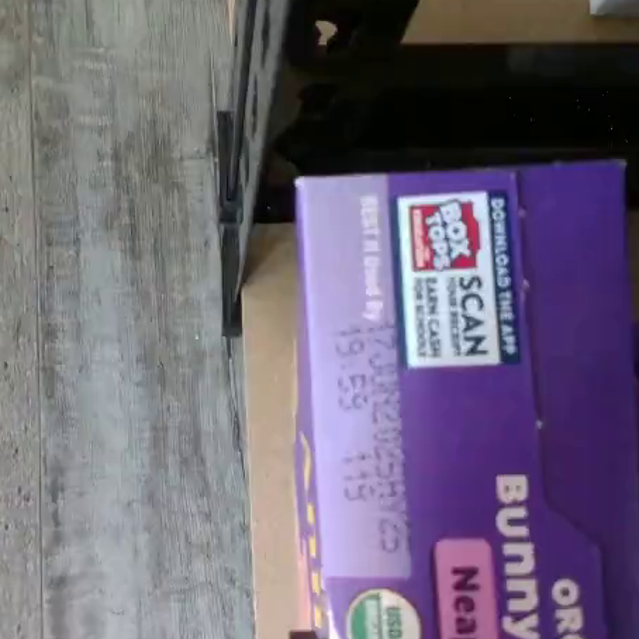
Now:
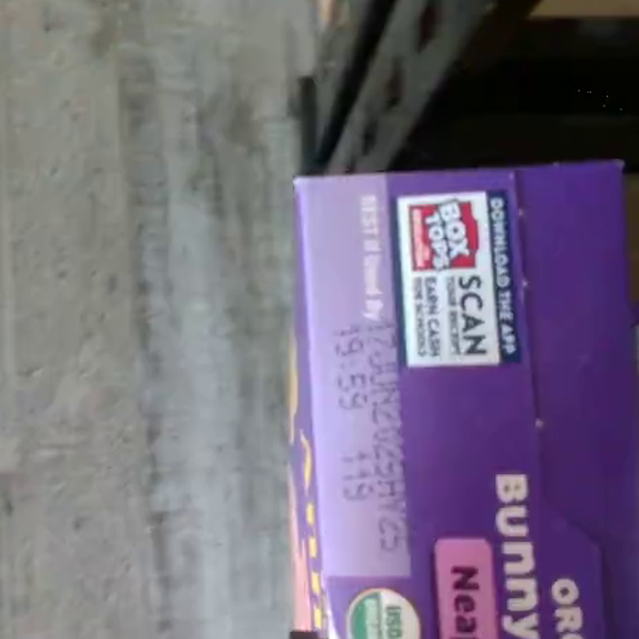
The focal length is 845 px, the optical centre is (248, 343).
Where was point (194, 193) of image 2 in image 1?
[108, 233]
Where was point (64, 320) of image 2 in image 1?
out of view
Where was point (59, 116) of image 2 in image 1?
out of view
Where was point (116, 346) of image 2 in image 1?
[19, 395]
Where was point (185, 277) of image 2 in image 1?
[95, 322]
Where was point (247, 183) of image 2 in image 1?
[164, 223]
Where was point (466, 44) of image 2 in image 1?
moved
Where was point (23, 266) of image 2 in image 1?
out of view
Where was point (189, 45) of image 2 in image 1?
[105, 80]
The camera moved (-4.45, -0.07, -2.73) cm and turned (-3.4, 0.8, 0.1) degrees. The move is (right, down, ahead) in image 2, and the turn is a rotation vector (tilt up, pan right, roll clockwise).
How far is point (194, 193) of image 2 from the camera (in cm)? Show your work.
Match in image 1: (108, 233)
Lens distortion: small
With the camera's turn undone = (108, 233) rotated by (3.4, -0.8, -0.1) degrees = (94, 181)
Disparity in x = 94 - 194 = -100 px
Pixels from centre = 94 - 248 = -154 px
Depth = (focal length * move right - pixels from centre * move ahead) / disparity = (845 * (-4.45) - (-154) * (-2.73)) / (-100) = (-3760.25 - 420.42) / (-100) = -4180.67 / (-100) = 41.8 cm
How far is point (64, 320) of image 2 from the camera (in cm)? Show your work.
Match in image 1: out of view, so can't triangulate
Depth ≈ 40.6 cm
